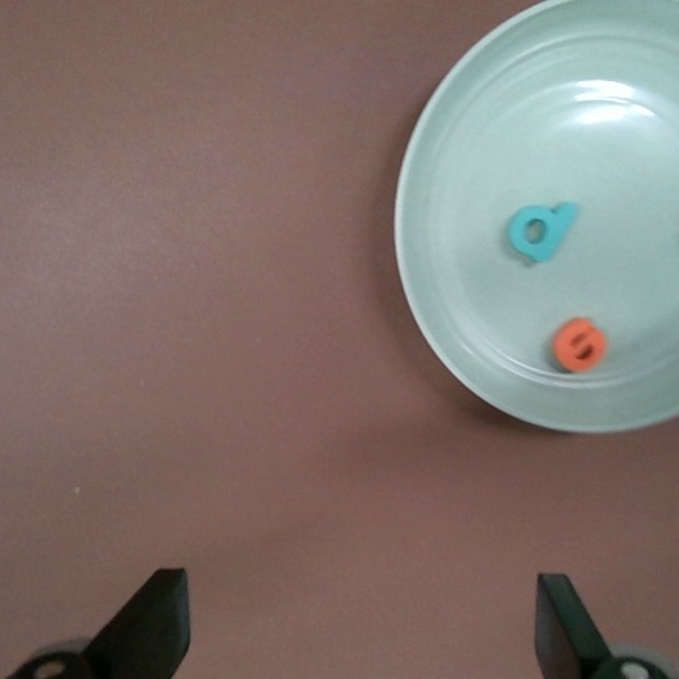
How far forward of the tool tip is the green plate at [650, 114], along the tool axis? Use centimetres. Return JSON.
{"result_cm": 13.5}
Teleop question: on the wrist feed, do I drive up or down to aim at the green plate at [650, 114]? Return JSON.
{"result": "up"}
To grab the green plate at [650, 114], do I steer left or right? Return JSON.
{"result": "right"}
